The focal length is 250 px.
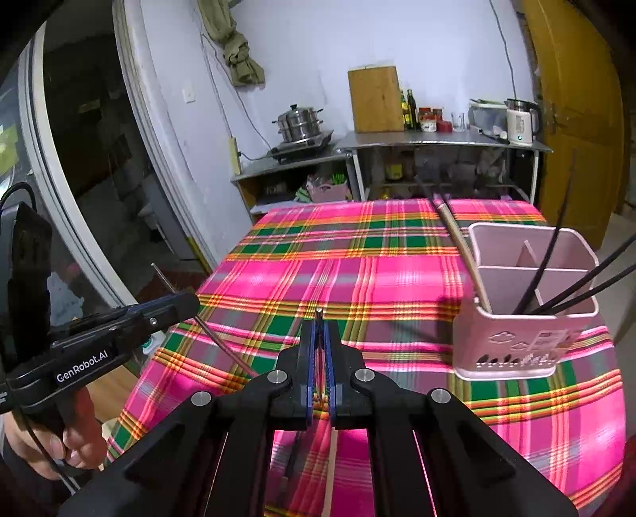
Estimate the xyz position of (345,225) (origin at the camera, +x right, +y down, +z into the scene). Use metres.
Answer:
(0.063, -0.094, 0.543)

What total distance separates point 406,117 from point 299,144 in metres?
0.69

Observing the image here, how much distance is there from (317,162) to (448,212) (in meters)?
1.15

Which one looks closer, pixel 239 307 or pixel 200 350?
pixel 200 350

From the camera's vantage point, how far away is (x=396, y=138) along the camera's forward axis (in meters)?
1.10

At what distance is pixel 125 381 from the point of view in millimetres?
733

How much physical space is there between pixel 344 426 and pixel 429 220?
1.616 feet

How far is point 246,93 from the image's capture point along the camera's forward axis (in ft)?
4.62

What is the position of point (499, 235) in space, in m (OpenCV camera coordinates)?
(0.189, -0.033, 0.200)

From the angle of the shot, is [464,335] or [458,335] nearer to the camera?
[464,335]

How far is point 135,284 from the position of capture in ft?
7.07

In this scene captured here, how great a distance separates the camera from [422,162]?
132.5 cm

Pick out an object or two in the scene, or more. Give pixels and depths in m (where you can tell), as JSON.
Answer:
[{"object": "pink divided plastic utensil holder", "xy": [517, 342], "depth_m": 0.163}, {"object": "slim pale chopstick", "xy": [318, 314]}]

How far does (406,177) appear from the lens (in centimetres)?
141.2

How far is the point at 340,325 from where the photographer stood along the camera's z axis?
1.089 feet

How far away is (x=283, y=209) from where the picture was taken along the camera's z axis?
2.315ft

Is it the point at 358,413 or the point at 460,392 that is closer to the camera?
the point at 358,413
